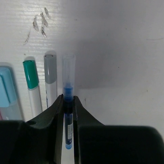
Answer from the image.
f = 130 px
Measure the grey cap at column 50, row 68 for me, longest side. (in millimeters) Answer in a sentence.
It comes to about 35 mm.
Before I do anything, I need to know how wide the grey cap at column 50, row 68 is. (in millimeters) Answer in a sentence.
I'd estimate 14 mm.
At what distance from the camera does the dark blue pen at column 68, row 118 appear in millimeters? Answer in a sentence.
It's roughly 142 mm from the lens.
need distance the grey cap at column 50, row 68 to the dark blue pen at column 68, row 118
(in millimeters) Answer in a sentence.
I'd say 59 mm.
how far away is the grey cap at column 50, row 68 from the camera in this shot
(in millimeters) Tell me briefly.
About 153 mm.
i need the depth for the teal cap at column 30, row 74
(in millimeters) Answer in a sentence.
It's 148 mm away.
